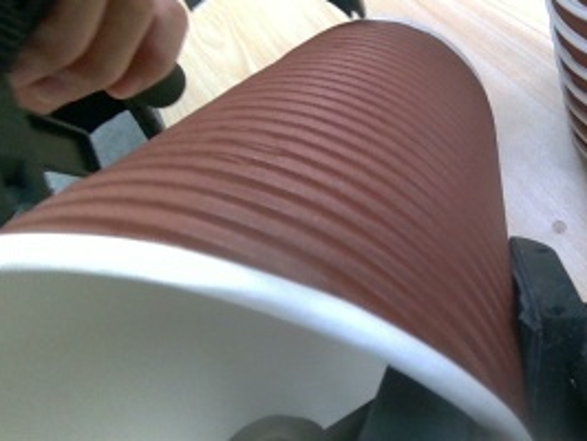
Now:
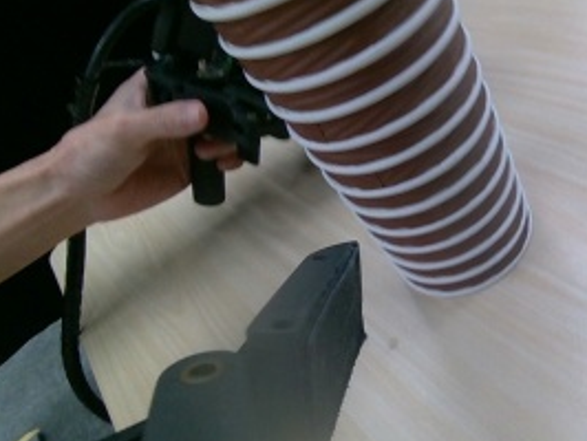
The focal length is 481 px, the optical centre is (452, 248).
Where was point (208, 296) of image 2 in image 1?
hidden
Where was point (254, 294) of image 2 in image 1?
hidden
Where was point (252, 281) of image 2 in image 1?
hidden
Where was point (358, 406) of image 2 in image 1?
hidden
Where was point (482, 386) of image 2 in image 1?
out of view
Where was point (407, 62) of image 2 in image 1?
out of view
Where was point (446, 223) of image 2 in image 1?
out of view
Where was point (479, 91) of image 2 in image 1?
out of view
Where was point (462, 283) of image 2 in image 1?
out of view
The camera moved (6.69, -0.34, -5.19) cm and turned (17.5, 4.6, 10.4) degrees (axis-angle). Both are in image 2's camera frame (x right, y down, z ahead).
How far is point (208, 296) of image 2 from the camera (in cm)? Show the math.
Match in image 1: hidden, so can't triangulate
Depth by eye ≈ 34.5 cm
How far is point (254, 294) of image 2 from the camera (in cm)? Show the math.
Match in image 1: hidden, so can't triangulate
Depth by eye ≈ 32.8 cm
